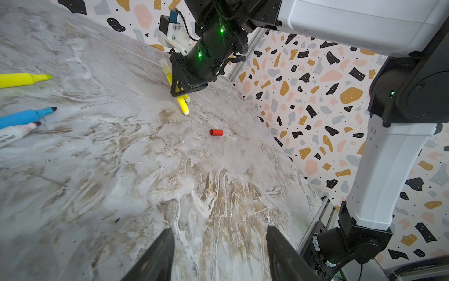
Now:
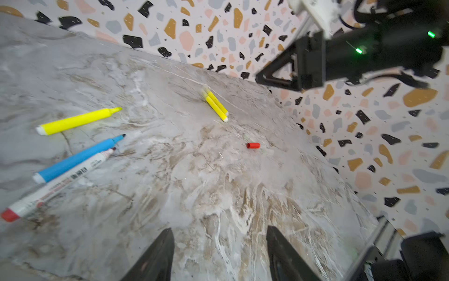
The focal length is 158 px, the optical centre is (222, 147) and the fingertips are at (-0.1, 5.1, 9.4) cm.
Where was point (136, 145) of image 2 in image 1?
[74, 122]
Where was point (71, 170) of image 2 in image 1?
out of view
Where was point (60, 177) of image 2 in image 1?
out of view
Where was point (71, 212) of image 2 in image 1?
out of view
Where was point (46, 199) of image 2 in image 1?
out of view
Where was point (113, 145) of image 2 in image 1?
[37, 118]
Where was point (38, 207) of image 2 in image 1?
out of view
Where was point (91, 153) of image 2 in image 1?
[1, 126]
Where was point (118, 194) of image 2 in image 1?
[44, 179]
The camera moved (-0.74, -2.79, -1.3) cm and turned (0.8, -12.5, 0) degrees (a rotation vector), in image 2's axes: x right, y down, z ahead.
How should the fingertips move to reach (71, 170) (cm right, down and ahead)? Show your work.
Match in image 1: out of view, so can't triangulate
Depth ≈ 21.1 cm
Right of the camera ≈ -20.1 cm
Down from the camera ≈ 2.8 cm
From the fingertips = (right, down, depth) - fingertips = (-20.1, 2.8, 21.1) - (-0.1, 5.1, 9.4) = (-20.0, -2.3, 11.7) cm
Between the fingers? no
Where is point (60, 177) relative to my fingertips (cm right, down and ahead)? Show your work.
Match in image 1: out of view, so can't triangulate
Depth ≈ 20.0 cm
Right of the camera ≈ -20.4 cm
Down from the camera ≈ 3.5 cm
From the fingertips = (right, down, depth) - fingertips = (-20.4, 3.5, 20.0) - (-0.1, 5.1, 9.4) = (-20.3, -1.6, 10.6) cm
Between the fingers? no
